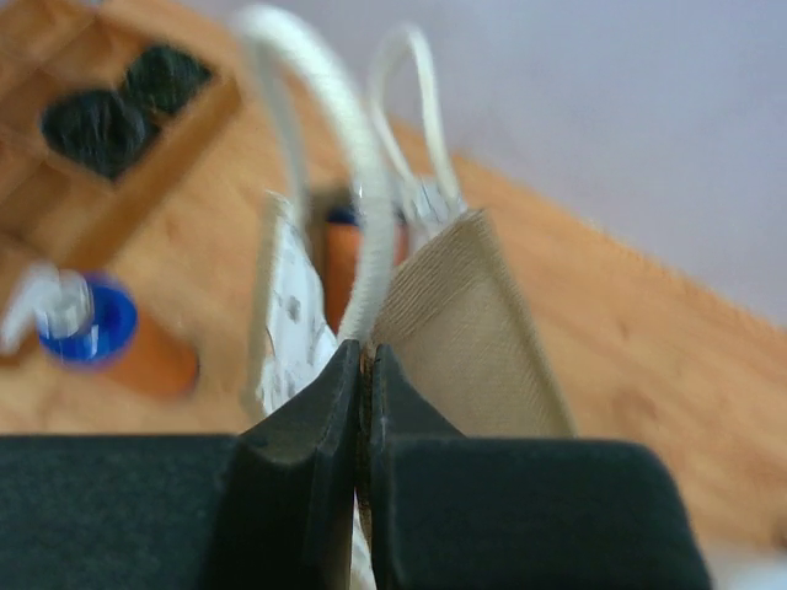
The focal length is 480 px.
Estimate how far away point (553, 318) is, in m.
0.442
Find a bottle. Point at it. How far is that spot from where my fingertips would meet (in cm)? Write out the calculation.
Where the fingertips would meet: pixel (369, 355), depth ≈ 14.9 cm
Bottle: pixel (91, 328), depth ≈ 27.2 cm
Forward = object depth - fingertip depth = 27.2 - 14.9 = 12.3 cm
Right of the fingertips ≈ -16.5 cm
Down from the fingertips ≈ 0.2 cm
Total distance = √(forward² + right² + down²) = √(12.3² + (-16.5)² + 0.2²) = 20.6 cm
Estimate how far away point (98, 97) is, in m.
0.427
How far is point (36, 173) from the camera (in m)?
0.431
